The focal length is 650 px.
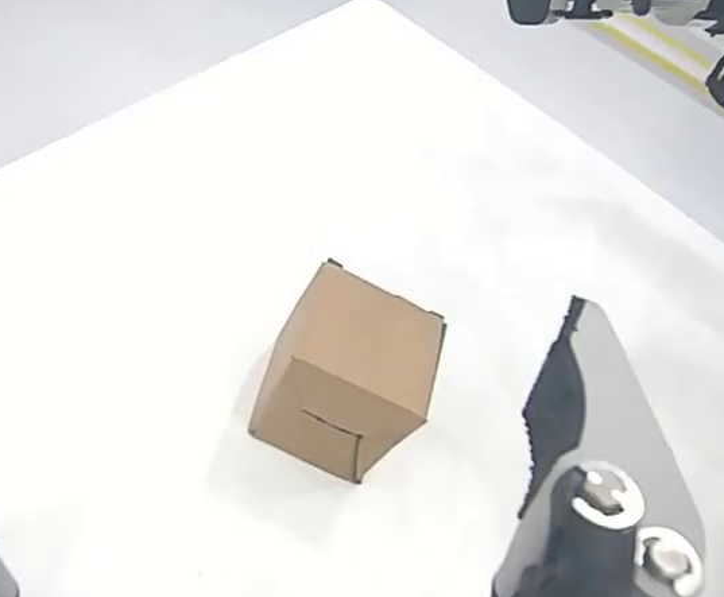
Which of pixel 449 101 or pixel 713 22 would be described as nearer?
pixel 713 22

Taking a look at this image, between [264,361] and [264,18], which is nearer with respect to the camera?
[264,361]

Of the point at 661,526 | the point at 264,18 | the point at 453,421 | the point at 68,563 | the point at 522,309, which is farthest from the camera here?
the point at 264,18

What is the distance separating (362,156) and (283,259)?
173 mm

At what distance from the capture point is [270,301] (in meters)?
0.455

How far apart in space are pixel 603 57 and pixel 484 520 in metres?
2.766

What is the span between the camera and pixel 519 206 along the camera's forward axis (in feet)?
2.214

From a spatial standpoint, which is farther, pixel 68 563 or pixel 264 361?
pixel 264 361

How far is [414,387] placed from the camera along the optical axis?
1.156ft

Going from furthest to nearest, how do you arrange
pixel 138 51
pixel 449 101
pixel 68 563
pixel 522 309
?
pixel 138 51 > pixel 449 101 > pixel 522 309 > pixel 68 563

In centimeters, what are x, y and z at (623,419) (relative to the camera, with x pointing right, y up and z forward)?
(3.8, -1.8, 10.2)

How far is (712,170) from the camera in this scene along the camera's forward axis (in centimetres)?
247.1

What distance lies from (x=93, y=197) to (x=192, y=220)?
0.241 feet

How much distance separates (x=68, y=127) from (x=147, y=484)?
1.201m

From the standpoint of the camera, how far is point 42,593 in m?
0.281

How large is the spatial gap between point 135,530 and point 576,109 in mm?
2339

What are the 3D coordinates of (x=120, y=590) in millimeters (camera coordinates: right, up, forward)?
(-115, -142, 299)

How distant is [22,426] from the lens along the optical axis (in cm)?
32.0

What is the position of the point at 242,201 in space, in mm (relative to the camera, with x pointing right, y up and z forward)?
(-95, 77, 506)

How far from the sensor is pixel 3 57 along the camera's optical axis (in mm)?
1357

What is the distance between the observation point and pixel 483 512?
1.424ft

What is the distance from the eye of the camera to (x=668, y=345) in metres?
0.642

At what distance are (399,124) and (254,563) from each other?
18.58 inches
